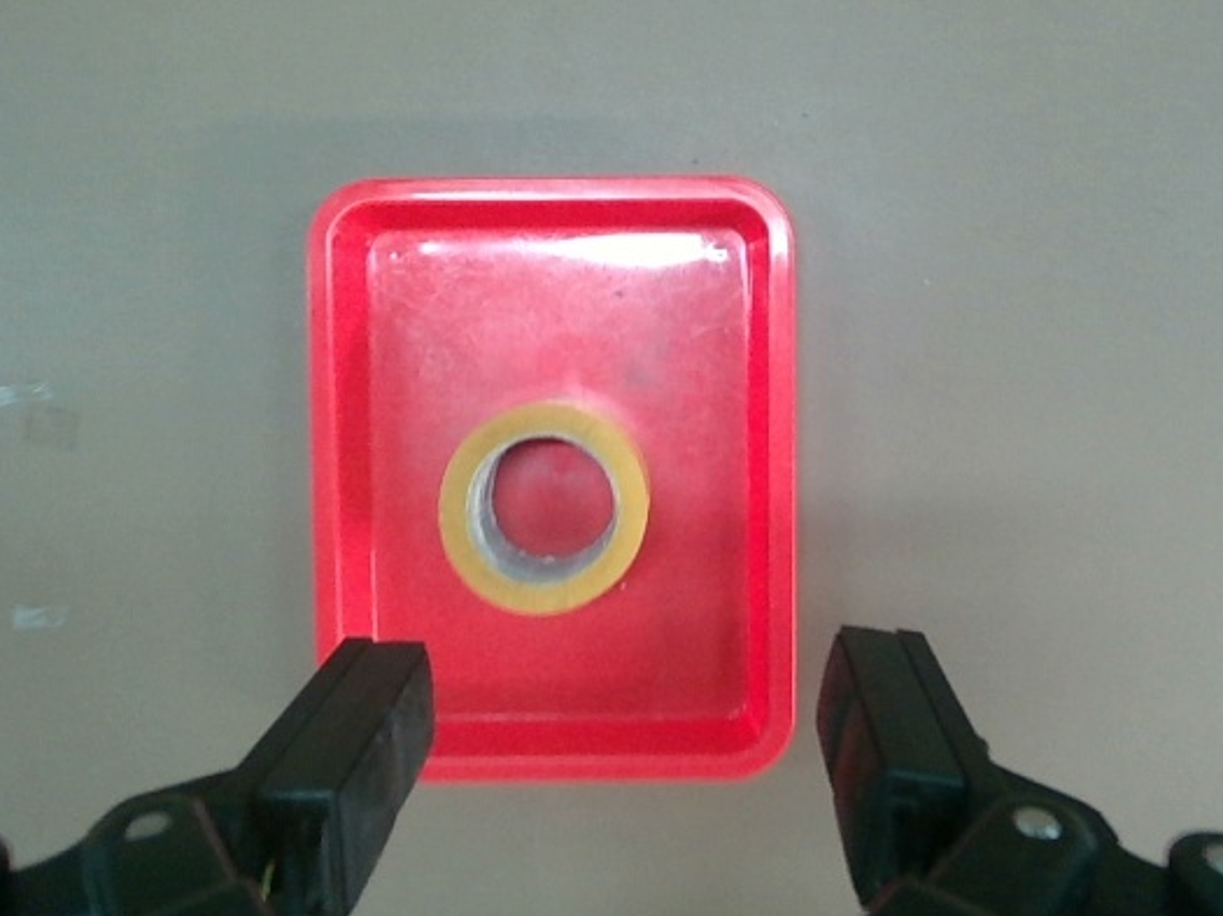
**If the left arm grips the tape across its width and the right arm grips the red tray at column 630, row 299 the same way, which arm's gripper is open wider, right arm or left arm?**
right arm

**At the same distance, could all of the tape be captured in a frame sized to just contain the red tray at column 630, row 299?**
yes

